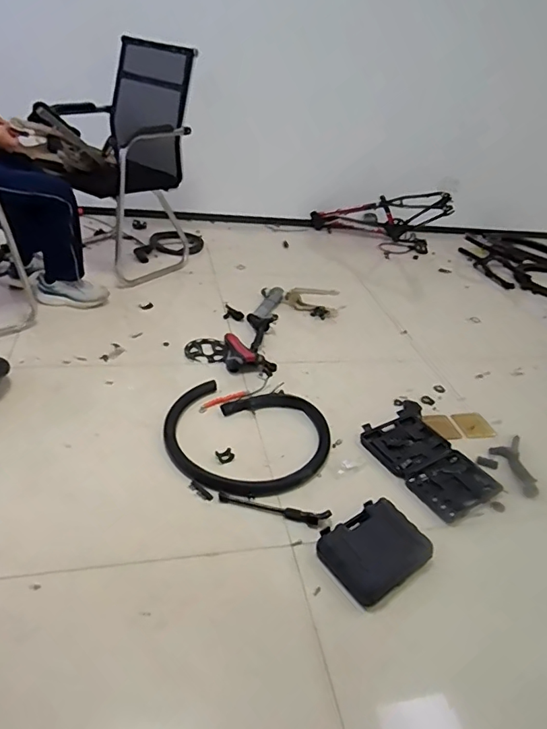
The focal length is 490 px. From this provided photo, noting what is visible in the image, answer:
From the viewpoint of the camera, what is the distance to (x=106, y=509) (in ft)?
4.07

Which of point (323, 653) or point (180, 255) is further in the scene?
point (180, 255)

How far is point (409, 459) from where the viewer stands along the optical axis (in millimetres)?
1473

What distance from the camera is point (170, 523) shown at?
1.23 meters

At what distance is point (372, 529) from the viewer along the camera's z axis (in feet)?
3.89

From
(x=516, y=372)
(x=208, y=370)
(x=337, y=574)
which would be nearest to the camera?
(x=337, y=574)

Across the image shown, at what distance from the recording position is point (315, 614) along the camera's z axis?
3.566ft

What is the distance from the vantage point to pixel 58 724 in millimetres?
878

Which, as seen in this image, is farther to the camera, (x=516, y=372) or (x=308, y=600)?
(x=516, y=372)

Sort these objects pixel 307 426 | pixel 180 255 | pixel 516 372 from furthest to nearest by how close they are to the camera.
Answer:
1. pixel 180 255
2. pixel 516 372
3. pixel 307 426

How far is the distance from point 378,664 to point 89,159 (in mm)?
2032

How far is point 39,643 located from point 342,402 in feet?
3.54

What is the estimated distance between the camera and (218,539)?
47.50 inches

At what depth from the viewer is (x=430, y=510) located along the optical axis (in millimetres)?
1338

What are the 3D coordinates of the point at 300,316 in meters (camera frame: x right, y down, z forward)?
(0.116, -0.210, 2.145)

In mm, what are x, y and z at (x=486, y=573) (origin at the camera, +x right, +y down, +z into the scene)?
(514, 504, 1190)

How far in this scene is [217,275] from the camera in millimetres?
2473

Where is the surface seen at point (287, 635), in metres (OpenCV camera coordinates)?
(0.031, 0.602, 1.093)

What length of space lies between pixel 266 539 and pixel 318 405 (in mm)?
552

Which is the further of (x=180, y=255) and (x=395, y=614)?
(x=180, y=255)

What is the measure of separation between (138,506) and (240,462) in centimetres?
30.3

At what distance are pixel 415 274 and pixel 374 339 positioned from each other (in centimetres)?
90.4

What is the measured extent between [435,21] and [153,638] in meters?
2.80
